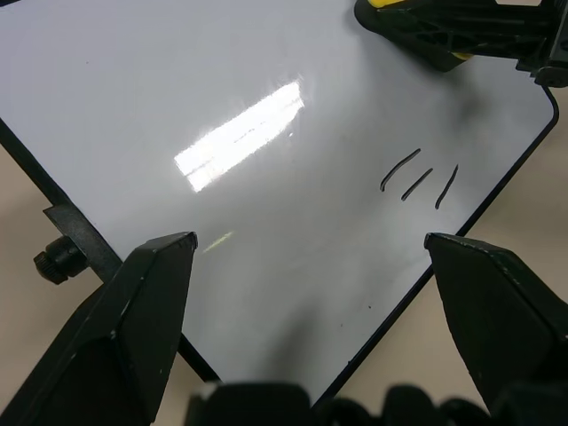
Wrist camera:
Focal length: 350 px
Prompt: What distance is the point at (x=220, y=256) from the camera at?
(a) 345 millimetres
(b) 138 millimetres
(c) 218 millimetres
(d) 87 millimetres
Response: (b) 138 millimetres

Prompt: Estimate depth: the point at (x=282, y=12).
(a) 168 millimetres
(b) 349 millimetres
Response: (a) 168 millimetres

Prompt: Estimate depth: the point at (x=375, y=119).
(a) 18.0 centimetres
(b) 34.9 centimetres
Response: (a) 18.0 centimetres

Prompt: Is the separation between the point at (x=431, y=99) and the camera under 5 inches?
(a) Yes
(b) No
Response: (b) No

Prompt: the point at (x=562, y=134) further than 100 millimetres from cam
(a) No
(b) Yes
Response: (b) Yes

